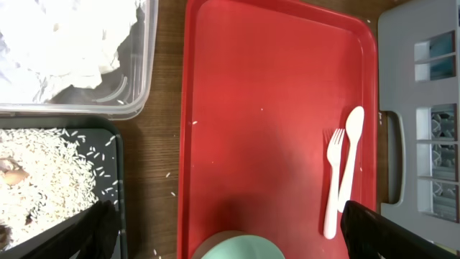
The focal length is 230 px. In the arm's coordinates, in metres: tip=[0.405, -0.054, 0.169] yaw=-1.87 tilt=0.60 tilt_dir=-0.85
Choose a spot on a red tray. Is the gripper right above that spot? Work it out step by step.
Red tray: at (280, 55)
Where the gripper would land: (175, 166)
Error right in the image ≈ 0.136 m
Error up in the image ≈ 0.148 m
Image right, in the arm's axes = (cos(yaw), sin(yaw)) = (cos(-1.87), sin(-1.87)) = (-0.295, -0.956)
Image up, in the arm's axes = (-sin(yaw), cos(yaw)) = (0.956, -0.295)
Move = error right × image right + error up × image up = 0.136 × (-0.295, -0.956) + 0.148 × (0.956, -0.295) = (0.101, -0.174) m
New position = tip + move = (0.405, -0.054) + (0.101, -0.174) = (0.506, -0.228) m
Length of the move = √(0.101² + (-0.174)²) = 0.201 m
Lined up (within 0.02 m)? 0.201 ≥ 0.02, so no
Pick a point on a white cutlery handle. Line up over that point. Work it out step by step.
White cutlery handle: at (329, 230)
Where the gripper would land: (175, 166)
Error right in the image ≈ 0.216 m
Error up in the image ≈ -0.096 m
Image right, in the arm's axes = (cos(yaw), sin(yaw)) = (cos(-1.87), sin(-1.87)) = (-0.295, -0.956)
Image up, in the arm's axes = (-sin(yaw), cos(yaw)) = (0.956, -0.295)
Move = error right × image right + error up × image up = 0.216 × (-0.295, -0.956) + (-0.096) × (0.956, -0.295) = (-0.155, -0.178) m
New position = tip + move = (0.405, -0.054) + (-0.155, -0.178) = (0.250, -0.232) m
Length of the move = √((-0.155)² + (-0.178)²) = 0.236 m
Lined up to begin with (within 0.02 m)? 0.236 ≥ 0.02, so no
